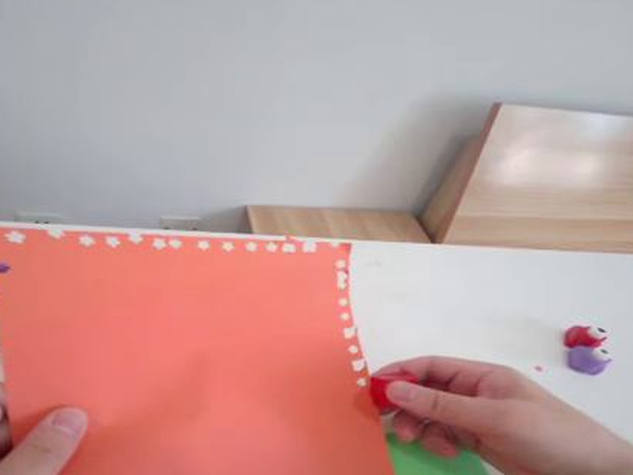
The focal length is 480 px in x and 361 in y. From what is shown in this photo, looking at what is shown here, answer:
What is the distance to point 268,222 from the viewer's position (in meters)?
1.057

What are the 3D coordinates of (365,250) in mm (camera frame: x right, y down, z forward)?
(51, 22, 524)

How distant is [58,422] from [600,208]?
1264mm

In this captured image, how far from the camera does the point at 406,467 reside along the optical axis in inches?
11.17

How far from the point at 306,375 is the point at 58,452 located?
0.495 ft

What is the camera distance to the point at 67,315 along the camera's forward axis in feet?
0.742

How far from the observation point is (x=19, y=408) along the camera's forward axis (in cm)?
19.5

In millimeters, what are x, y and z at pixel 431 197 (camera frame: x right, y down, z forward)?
(264, -109, 1197)

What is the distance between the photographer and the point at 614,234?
121.5cm

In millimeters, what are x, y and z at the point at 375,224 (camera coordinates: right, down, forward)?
(132, -28, 1139)

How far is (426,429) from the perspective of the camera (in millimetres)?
298

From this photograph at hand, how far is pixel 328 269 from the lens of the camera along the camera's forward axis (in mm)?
327

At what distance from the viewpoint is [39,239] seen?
23.2cm

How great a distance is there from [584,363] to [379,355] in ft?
0.578

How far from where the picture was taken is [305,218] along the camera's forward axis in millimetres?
1100
